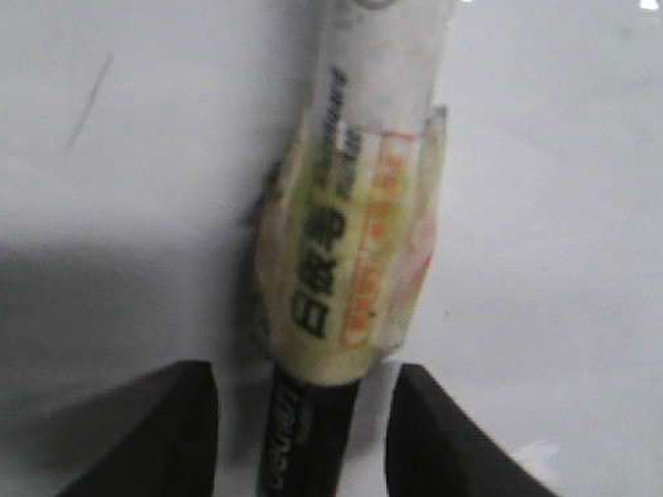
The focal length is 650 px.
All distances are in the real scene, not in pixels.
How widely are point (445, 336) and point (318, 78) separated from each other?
0.06 meters

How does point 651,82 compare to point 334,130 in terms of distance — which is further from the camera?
point 651,82

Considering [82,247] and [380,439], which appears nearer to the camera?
[82,247]

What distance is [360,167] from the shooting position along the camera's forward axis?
8.2 centimetres

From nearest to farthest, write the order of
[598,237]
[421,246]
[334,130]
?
[334,130] → [421,246] → [598,237]

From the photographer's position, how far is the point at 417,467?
0.10 metres

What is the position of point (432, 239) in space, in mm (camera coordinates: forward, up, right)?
(110, 1, 17)

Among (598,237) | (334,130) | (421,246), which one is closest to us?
(334,130)

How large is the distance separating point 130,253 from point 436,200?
0.05 meters

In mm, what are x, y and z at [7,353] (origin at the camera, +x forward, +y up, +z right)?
(117, -19, -58)

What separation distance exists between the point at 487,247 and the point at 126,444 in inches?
2.79

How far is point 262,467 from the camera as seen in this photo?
0.11 meters

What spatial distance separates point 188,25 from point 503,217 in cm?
6.4

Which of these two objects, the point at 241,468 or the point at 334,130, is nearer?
the point at 334,130

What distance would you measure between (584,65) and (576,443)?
0.08 metres

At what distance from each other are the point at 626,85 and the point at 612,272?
36mm

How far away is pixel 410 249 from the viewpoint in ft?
0.31

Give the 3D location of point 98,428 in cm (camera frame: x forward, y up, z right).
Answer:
(12.6, -3.5, -4.5)

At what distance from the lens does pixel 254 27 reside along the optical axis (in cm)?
9.8

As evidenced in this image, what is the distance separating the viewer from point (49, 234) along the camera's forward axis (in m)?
0.11

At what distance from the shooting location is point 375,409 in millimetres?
133

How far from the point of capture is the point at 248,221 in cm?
11.2

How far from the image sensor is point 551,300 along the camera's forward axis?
0.13 m
